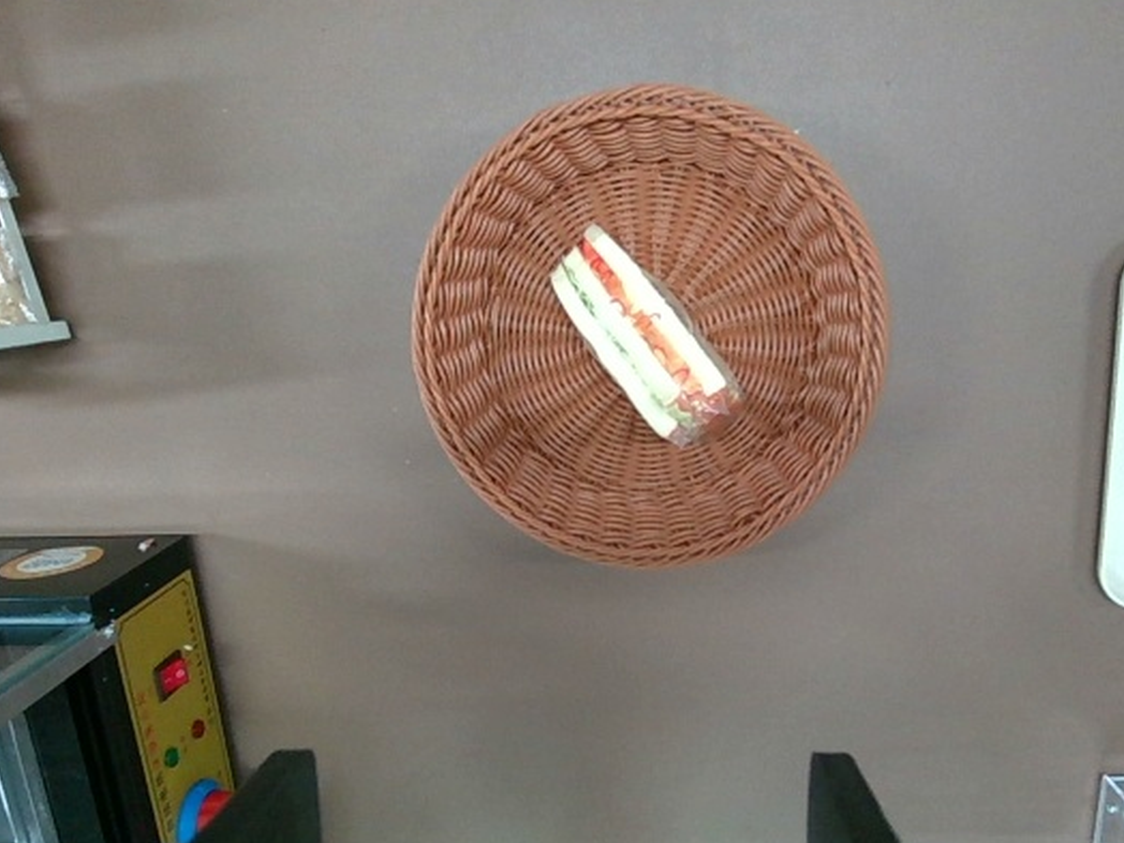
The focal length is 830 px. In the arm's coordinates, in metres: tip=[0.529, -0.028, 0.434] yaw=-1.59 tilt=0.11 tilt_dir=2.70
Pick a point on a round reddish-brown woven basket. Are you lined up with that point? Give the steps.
Round reddish-brown woven basket: at (503, 432)
Where the gripper would land: (638, 412)
Error right in the picture ≈ -0.093 m
Error up in the picture ≈ -0.013 m
Picture right, in the arm's axes = (cos(yaw), sin(yaw)) = (cos(-1.59), sin(-1.59)) = (-0.019, -1.000)
Picture up, in the arm's axes = (-sin(yaw), cos(yaw)) = (1.000, -0.019)
Move = error right × picture right + error up × picture up = -0.093 × (-0.019, -1.000) + (-0.013) × (1.000, -0.019) = (-0.011, 0.093) m
Target = tip + move = (0.529, -0.028) + (-0.011, 0.093) = (0.518, 0.065) m
Length of the move = √((-0.011)² + 0.093²) = 0.094 m
Lined up (within 0.02 m)? 0.094 ≥ 0.02, so no
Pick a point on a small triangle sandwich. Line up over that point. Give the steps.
Small triangle sandwich: at (642, 337)
Where the gripper would land: (638, 412)
Error right in the picture ≈ 0.005 m
Error up in the picture ≈ 0.057 m
Picture right, in the arm's axes = (cos(yaw), sin(yaw)) = (cos(-1.59), sin(-1.59)) = (-0.019, -1.000)
Picture up, in the arm's axes = (-sin(yaw), cos(yaw)) = (1.000, -0.019)
Move = error right × picture right + error up × picture up = 0.005 × (-0.019, -1.000) + 0.057 × (1.000, -0.019) = (0.057, -0.006) m
Target = tip + move = (0.529, -0.028) + (0.057, -0.006) = (0.586, -0.034) m
Length of the move = √(0.057² + (-0.006)²) = 0.057 m
Lined up before the move (within 0.02 m)? 0.057 ≥ 0.02, so no
